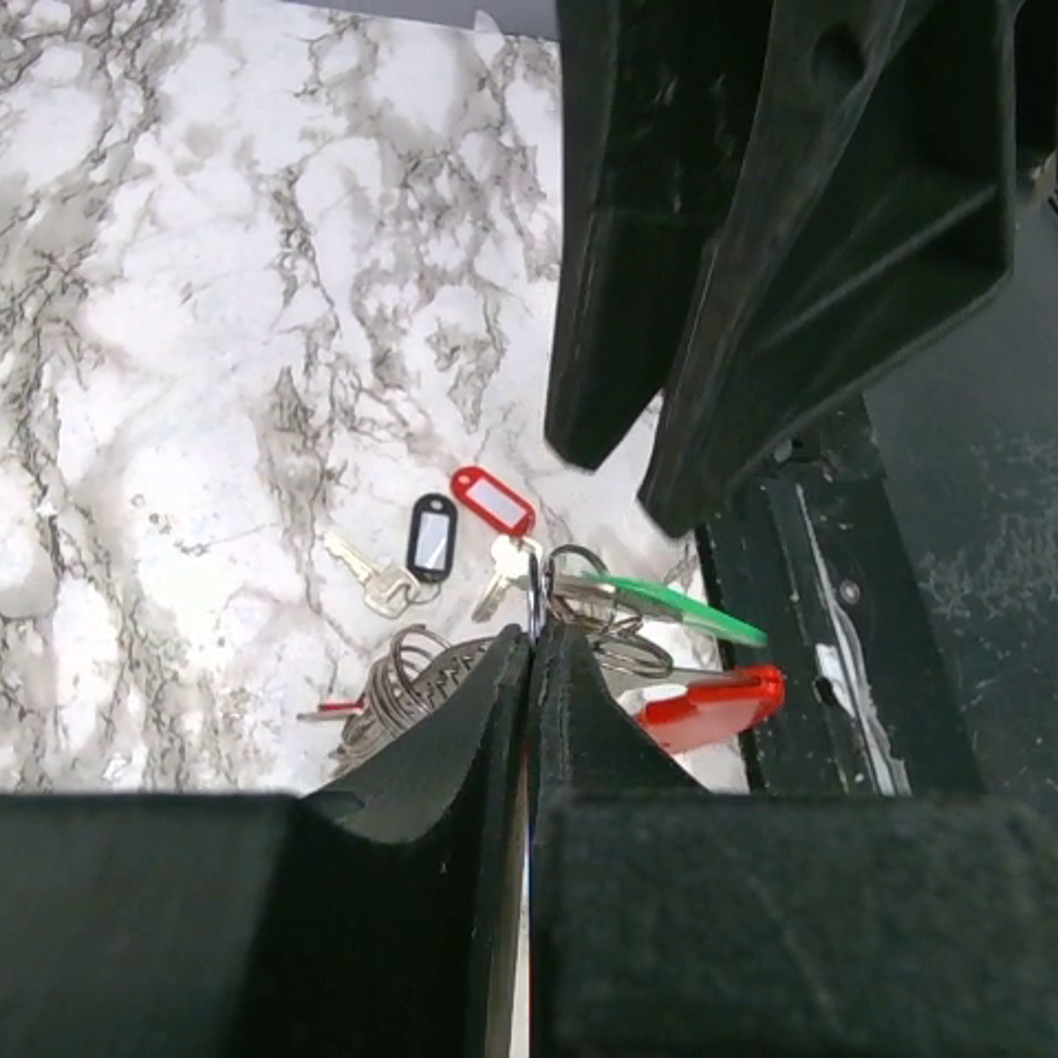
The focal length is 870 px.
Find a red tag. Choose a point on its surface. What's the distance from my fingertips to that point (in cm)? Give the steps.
Where the fingertips would meet: pixel (539, 648), depth ≈ 14.9 cm
Red tag: pixel (477, 486), depth ≈ 44.1 cm
Ahead = object depth − fingertip depth = 44.1 − 14.9 = 29.2 cm
Right of the fingertips ≈ -4.6 cm
Down from the fingertips ≈ -4.6 cm
Distance = √(ahead² + right² + down²) = √(29.2² + (-4.6)² + (-4.6)²) = 29.9 cm
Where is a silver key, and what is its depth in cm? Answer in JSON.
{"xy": [389, 585], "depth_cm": 40.7}
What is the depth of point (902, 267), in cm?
15.9
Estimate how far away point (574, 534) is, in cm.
44.6
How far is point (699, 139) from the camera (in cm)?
15.7
